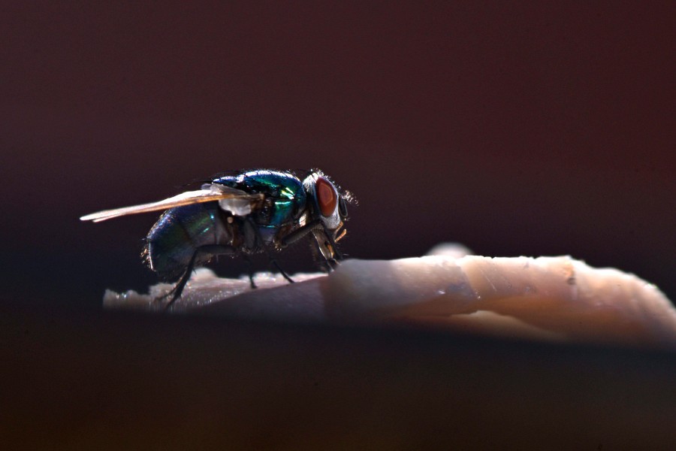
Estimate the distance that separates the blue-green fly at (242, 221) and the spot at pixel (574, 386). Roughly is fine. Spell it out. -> Two centimetres
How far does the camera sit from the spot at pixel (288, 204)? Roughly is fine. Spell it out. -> Four centimetres
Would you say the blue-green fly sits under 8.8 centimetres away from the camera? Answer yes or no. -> Yes
